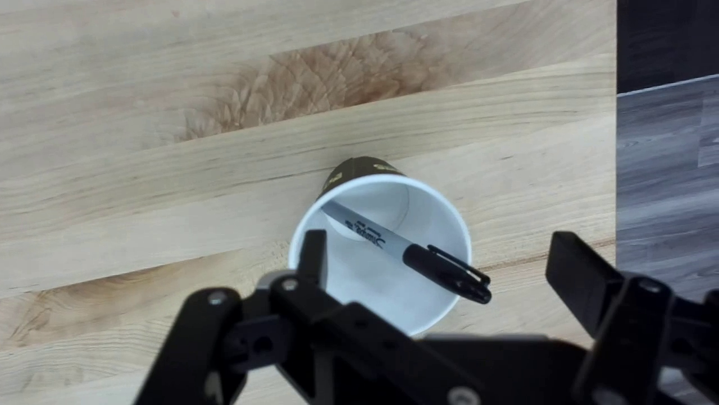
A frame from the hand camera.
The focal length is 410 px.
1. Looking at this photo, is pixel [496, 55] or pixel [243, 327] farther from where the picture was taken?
Pixel [496, 55] sits farther back.
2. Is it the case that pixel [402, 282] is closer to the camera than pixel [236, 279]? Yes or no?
Yes.
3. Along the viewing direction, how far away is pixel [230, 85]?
That's 0.270 m.
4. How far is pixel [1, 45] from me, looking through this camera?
About 0.253 m from the camera.
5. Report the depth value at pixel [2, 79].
0.259 m or so.
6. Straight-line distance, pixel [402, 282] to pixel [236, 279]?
0.140 m
